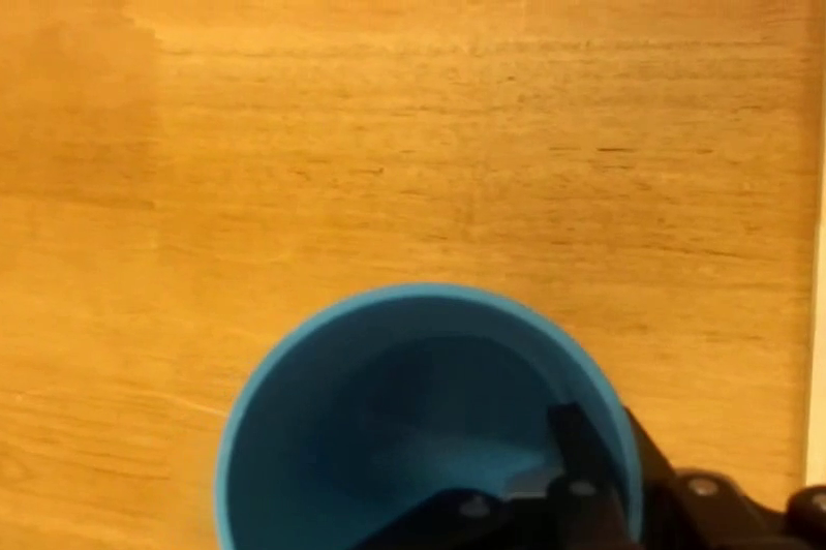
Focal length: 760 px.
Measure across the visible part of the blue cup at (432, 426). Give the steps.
Physical size: about 7.8 cm
Endpoints: (215, 468), (614, 392)
Size in the image = sqrt((614 - 215)^2 + (468 - 392)^2) = 406 px
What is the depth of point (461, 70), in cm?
28.9
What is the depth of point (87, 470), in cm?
35.3
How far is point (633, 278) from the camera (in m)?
0.276
